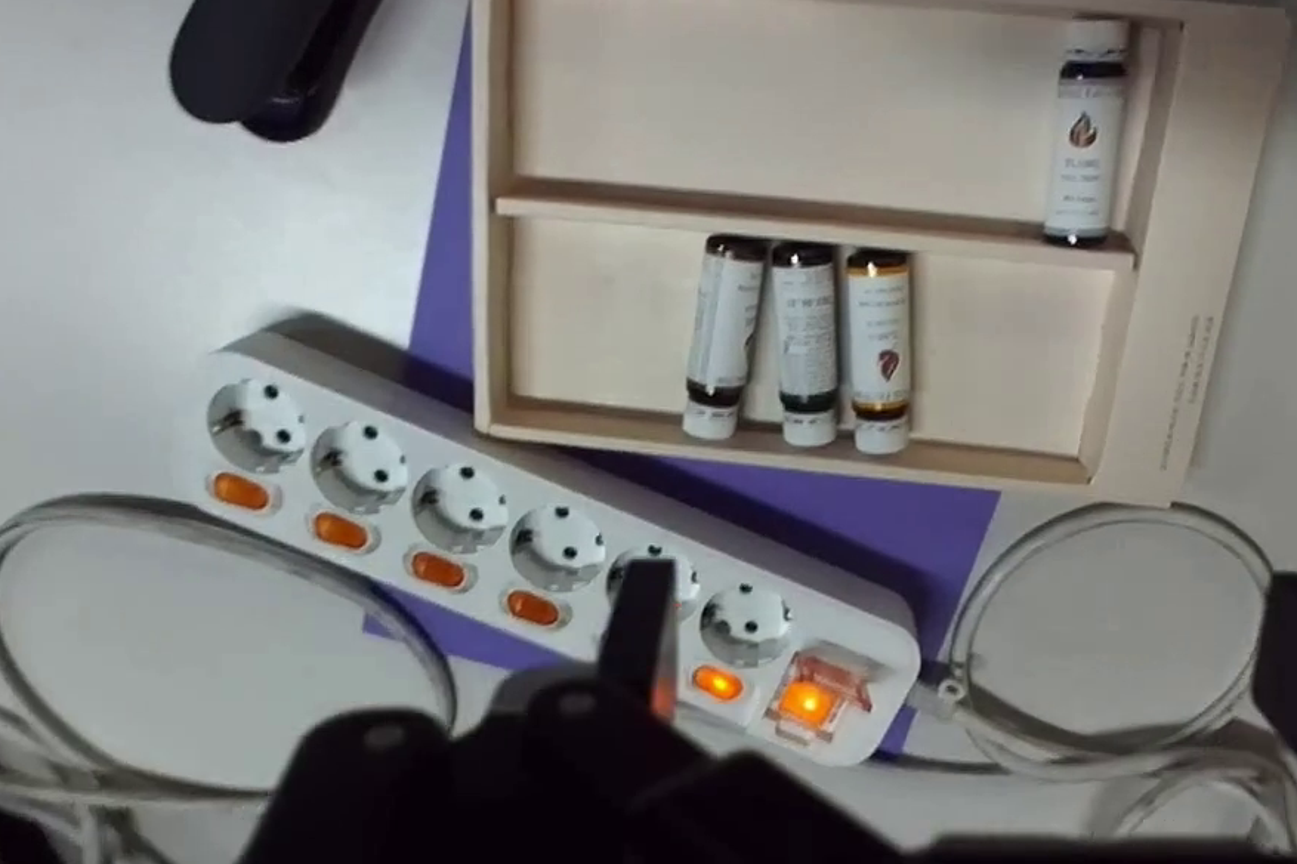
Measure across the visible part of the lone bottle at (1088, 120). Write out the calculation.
Physical span ≈ 8.1 cm
Opposite edges: (1076, 244), (1099, 19)
Span in pixels = √((1099 − 1076)² + (244 − 19)²) = 226 px
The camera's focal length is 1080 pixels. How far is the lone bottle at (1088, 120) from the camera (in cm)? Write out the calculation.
Depth = focal length × physical span / span in pixels = 1080 × 8.1 / 226 = 38.7 cm
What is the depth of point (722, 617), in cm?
46.4
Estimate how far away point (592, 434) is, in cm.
43.4
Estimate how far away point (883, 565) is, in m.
0.480
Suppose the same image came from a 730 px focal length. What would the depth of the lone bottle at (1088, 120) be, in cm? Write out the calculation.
Depth = focal length × physical span / span in pixels = 730 × 8.1 / 226 = 26.2 cm
